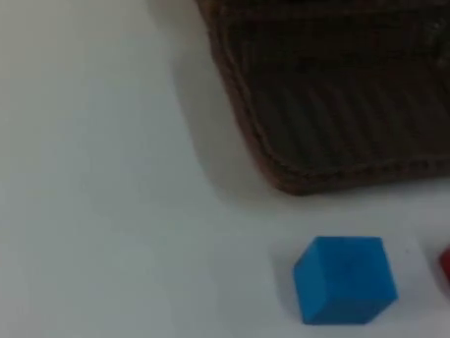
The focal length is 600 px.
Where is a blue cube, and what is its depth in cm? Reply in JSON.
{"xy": [344, 279], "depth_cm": 41.1}
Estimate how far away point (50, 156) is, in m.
0.498
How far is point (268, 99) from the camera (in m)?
0.538
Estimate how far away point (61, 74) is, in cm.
54.7
